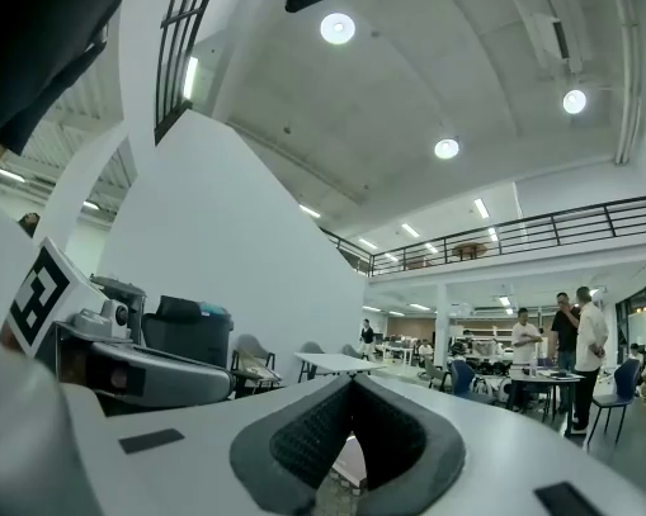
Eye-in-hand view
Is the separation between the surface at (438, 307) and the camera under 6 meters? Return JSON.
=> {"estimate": true}
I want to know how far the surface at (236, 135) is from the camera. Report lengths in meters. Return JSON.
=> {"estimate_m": 2.70}
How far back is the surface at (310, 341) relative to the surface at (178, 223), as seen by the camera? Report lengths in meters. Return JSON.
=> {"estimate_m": 0.69}
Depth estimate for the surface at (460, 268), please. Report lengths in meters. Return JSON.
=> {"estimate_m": 3.51}
